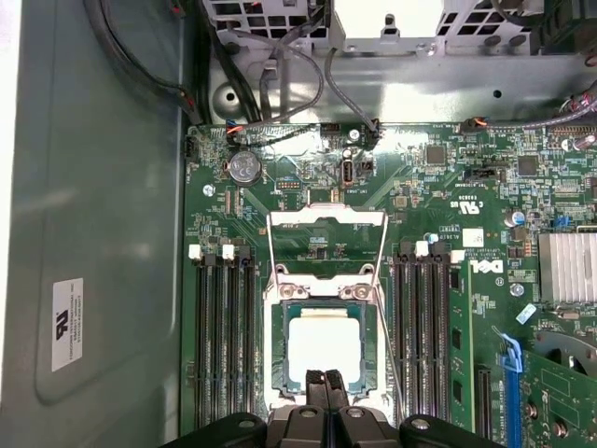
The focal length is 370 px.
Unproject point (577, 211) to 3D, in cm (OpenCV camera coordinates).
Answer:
(17.6, -1.1, 23.0)

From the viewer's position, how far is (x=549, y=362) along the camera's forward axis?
18.7cm

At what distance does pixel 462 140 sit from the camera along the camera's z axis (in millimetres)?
236

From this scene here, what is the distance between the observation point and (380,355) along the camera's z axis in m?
0.227

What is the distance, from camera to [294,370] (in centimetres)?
22.2

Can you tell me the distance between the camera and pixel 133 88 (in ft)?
0.584

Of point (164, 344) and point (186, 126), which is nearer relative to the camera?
point (164, 344)

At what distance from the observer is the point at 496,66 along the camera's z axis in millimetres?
252

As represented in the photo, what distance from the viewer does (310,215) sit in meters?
0.182

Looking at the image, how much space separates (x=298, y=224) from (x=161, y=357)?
113mm

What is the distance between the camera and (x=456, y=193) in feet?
0.768

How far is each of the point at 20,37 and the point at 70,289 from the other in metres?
0.081

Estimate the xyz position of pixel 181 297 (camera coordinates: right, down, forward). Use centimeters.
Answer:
(-7.6, 4.4, 23.7)

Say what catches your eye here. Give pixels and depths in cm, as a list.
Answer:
- cpu cover (327, 212): 18.4 cm

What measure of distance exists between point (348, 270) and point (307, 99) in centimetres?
12.1

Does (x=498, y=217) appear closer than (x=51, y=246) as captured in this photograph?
No

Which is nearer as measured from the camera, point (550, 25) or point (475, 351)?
point (550, 25)

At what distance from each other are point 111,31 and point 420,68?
0.195 metres
